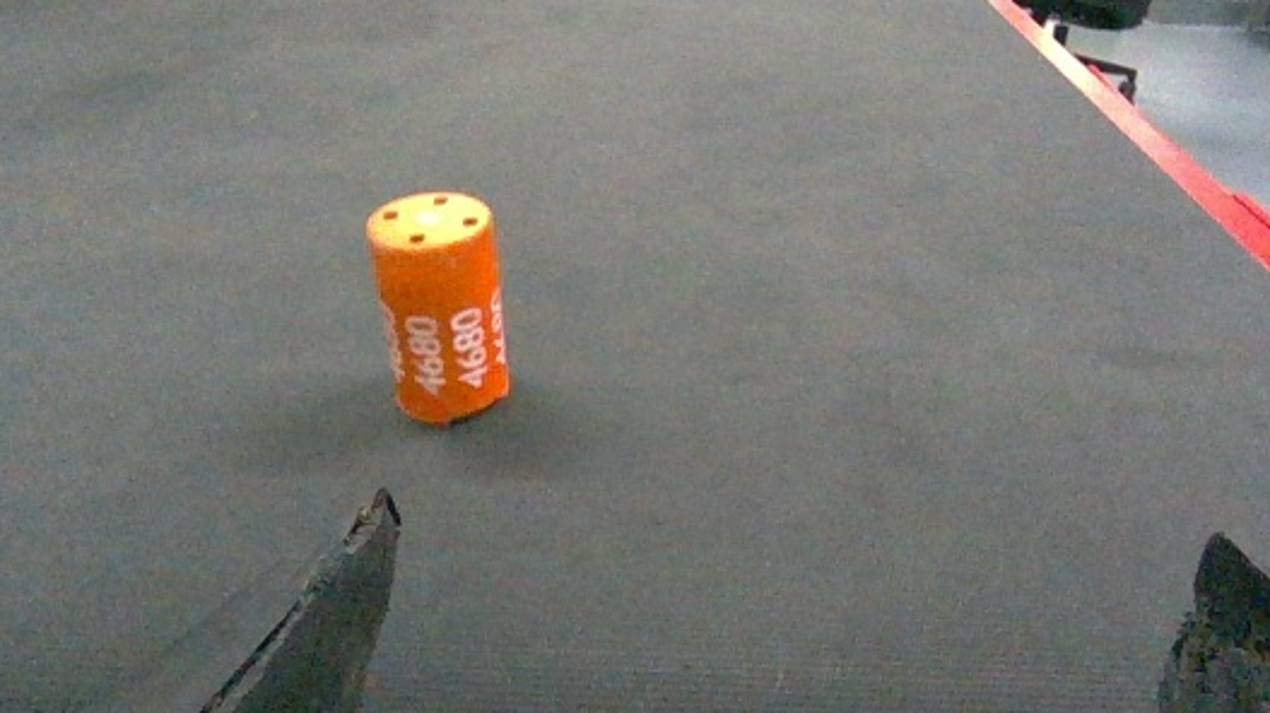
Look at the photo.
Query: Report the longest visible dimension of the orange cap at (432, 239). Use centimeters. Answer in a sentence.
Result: Along its longest axis, the orange cap at (432, 239) measures 8.8 cm.
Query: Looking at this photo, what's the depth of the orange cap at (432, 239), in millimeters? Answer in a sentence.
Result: The orange cap at (432, 239) lies at roughly 346 mm from the camera.
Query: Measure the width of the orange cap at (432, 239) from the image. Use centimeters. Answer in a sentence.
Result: The breadth of the orange cap at (432, 239) is about 4.2 cm.
